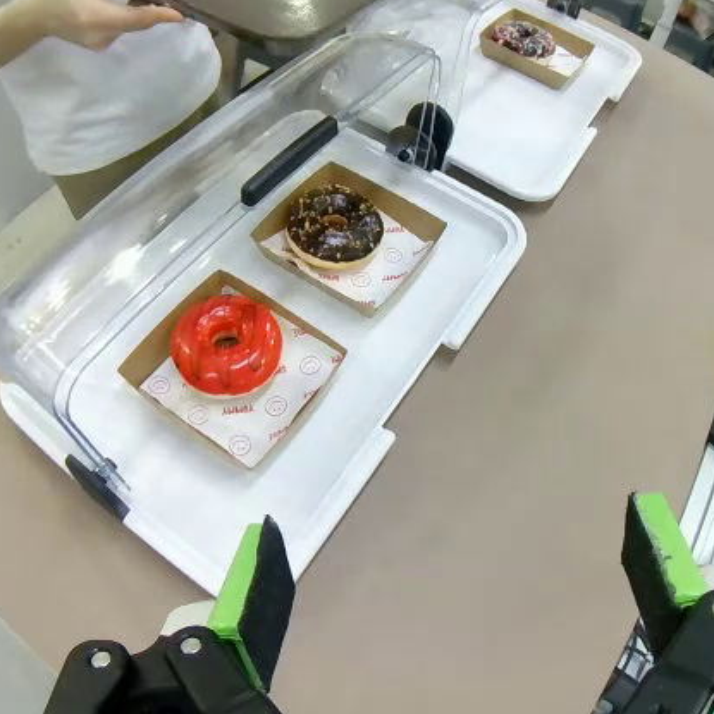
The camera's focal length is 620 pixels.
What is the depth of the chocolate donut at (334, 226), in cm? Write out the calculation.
Real span ≈ 9.0 cm
Edges: (288, 226), (382, 226)
Span in the image = 382 - 288 = 94 px
Depth = focal length * real span / span in the image = 620 * 9.0 / 94 = 59.4 cm
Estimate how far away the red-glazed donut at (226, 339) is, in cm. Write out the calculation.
Real span ≈ 8.9 cm
Edges: (172, 344), (281, 344)
Span in the image = 281 - 172 = 109 px
Depth = focal length * real span / span in the image = 620 * 8.9 / 109 = 50.6 cm
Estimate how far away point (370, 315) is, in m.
0.548
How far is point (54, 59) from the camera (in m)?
0.573
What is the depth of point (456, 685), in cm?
41.3
